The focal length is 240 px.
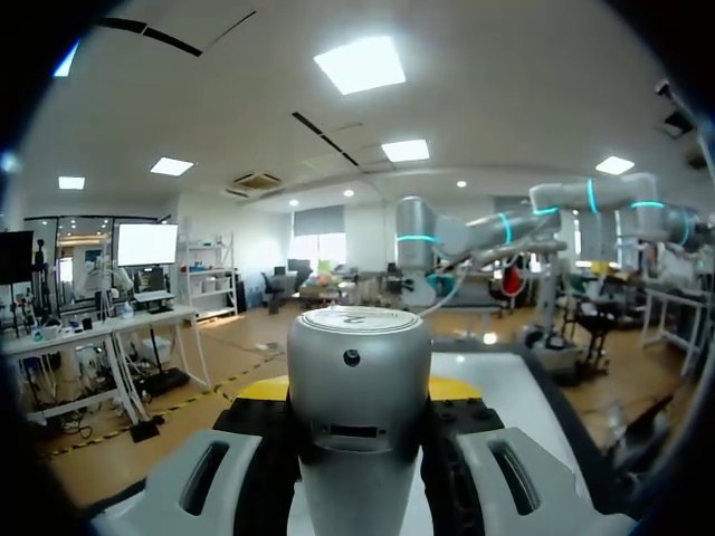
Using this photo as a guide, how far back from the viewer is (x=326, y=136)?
8.414 ft

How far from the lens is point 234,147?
96.77 inches

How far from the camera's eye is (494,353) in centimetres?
65.5

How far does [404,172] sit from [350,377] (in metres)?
4.12

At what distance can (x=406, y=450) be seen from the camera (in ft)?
0.23

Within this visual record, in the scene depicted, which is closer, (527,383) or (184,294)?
(527,383)

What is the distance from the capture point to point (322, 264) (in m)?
2.67

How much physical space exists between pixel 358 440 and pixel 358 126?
2.94 metres

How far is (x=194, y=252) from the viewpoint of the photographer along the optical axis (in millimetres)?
3936

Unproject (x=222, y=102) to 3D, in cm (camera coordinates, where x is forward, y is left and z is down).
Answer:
(149.3, 133.1, -165.6)

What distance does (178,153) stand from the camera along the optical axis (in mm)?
2130

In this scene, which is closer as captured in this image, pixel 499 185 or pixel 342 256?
pixel 499 185

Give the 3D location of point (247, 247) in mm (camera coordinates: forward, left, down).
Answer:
(5156, 2751, -683)

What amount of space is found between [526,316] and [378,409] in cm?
456.4

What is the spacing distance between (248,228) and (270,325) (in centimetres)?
266.6

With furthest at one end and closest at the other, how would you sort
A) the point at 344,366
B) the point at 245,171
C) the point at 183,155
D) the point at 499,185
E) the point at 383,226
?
the point at 383,226 → the point at 499,185 → the point at 245,171 → the point at 183,155 → the point at 344,366

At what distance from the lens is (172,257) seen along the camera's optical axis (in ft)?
5.40

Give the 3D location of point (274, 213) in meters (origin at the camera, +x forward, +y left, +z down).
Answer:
(5.849, 2.355, -1.655)

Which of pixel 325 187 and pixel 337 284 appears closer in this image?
pixel 337 284

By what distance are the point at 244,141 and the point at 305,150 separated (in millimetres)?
880

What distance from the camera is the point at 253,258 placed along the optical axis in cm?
532.4

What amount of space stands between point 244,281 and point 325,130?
4037 mm

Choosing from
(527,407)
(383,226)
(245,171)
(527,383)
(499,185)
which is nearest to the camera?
(527,407)
